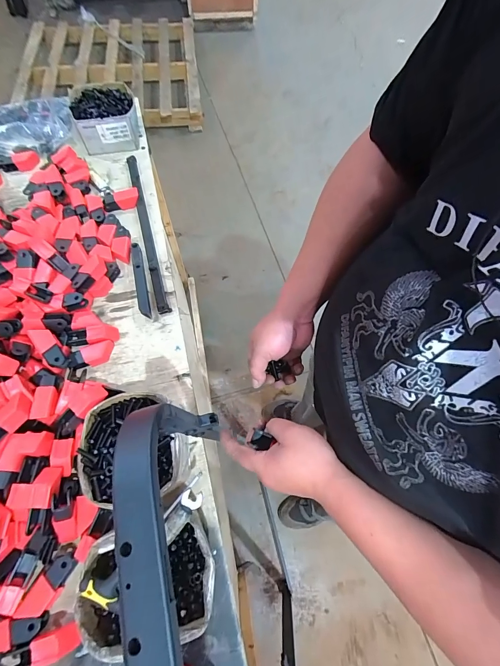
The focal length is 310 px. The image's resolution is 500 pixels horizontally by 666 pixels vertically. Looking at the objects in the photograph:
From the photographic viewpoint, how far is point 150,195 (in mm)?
802

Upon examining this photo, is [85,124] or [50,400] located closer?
[50,400]

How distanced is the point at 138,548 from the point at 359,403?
210 mm

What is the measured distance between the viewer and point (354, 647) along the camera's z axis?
1012mm

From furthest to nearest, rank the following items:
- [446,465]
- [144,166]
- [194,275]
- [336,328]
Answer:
[194,275] > [144,166] > [336,328] > [446,465]

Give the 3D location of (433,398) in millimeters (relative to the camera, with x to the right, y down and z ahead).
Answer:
(136, 48, 232)

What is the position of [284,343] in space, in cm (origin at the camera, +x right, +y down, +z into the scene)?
(4.8, 1.4, 43.7)

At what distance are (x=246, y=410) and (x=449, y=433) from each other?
1.15 meters

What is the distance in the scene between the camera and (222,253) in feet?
5.87

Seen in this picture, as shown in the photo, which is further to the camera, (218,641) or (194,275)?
(194,275)

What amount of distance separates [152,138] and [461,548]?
9.361ft

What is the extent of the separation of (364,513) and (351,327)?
19.0 cm

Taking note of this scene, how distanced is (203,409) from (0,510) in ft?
2.67

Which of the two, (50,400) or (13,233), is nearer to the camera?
(50,400)

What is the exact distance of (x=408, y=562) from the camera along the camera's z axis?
289 millimetres

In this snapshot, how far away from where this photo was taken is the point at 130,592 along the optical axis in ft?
0.65

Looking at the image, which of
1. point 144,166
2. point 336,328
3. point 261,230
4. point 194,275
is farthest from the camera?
point 261,230

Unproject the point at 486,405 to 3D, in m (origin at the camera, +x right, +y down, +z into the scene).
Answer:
(0.159, 0.049, 0.211)

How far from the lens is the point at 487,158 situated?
0.18 metres

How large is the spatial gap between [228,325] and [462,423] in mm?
1291

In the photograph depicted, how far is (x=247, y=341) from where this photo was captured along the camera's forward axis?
1473 mm

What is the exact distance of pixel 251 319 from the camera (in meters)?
1.52

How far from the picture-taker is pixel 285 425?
39.4 centimetres
